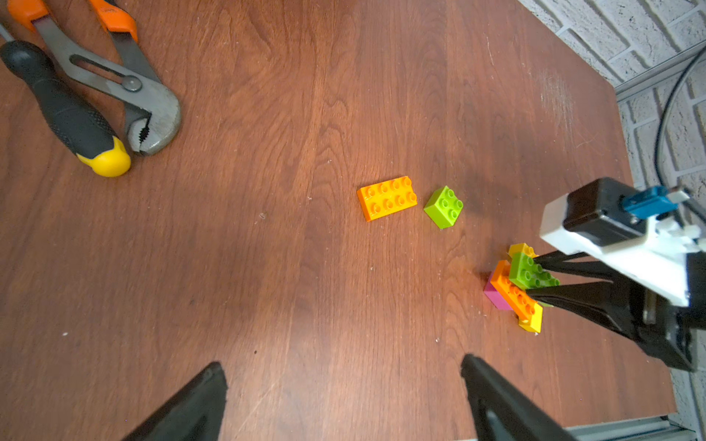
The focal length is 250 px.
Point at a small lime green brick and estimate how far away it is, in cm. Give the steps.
Location: (443, 206)
Endpoints: (432, 194), (456, 220)
Size in pixels = sqrt((456 - 432)**2 + (220 - 194)**2) = 35 px
Real size ~ 3.8 cm
Depth = focal length * real size / size in pixels = 250 * 3.8 / 35 = 27.1 cm
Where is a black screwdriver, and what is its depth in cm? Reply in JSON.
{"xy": [65, 111], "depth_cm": 15.1}
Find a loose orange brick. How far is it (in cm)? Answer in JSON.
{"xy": [387, 197], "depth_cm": 26.1}
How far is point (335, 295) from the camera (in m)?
0.23
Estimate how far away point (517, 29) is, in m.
0.47
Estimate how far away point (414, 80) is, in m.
0.32
